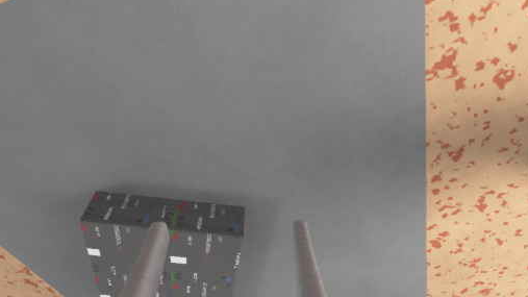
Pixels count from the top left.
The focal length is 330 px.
[INFO] fingertip-to-box near [187, 261] distance (cm): 19
[INFO] gripper advance needed to reach pixel [455, 28] (cm): 13
[INFO] L/R of pixel [455, 28] w.r.t. gripper: right
